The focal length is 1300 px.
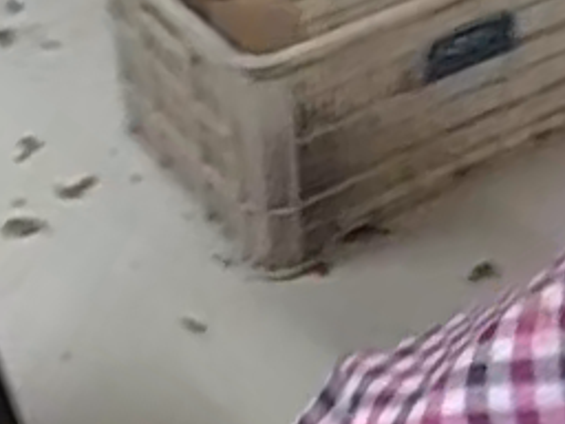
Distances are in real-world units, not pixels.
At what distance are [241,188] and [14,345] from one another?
0.973 feet

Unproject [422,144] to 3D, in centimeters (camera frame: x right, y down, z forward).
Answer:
(16.0, -7.7, 148.7)

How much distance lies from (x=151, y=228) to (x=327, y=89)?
0.284 meters

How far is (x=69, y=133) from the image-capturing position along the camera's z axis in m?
1.708

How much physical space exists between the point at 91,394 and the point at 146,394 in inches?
2.34

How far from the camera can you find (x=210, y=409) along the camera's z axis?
139.3 cm

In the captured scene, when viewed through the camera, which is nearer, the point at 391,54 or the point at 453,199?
the point at 391,54

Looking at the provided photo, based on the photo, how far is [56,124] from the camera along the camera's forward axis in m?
1.707

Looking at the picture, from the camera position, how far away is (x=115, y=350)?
1.395 meters

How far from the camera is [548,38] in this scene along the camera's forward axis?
1494 millimetres

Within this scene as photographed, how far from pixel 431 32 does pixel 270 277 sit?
33.2 centimetres

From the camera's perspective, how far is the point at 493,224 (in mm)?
1568

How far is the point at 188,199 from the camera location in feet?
5.127

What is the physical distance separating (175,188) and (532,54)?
17.90 inches

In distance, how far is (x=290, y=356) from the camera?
146.1cm

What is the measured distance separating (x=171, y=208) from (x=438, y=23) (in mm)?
398

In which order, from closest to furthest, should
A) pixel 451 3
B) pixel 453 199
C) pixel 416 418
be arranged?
1. pixel 416 418
2. pixel 451 3
3. pixel 453 199

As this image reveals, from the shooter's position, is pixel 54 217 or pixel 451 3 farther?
pixel 54 217

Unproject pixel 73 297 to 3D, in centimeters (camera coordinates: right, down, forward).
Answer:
(-22.6, 9.2, 140.5)

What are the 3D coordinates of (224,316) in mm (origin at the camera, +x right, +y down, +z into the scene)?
(-65, 117, 1452)

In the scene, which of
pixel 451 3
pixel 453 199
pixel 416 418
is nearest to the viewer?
pixel 416 418

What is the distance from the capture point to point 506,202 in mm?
1565

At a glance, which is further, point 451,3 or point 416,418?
point 451,3
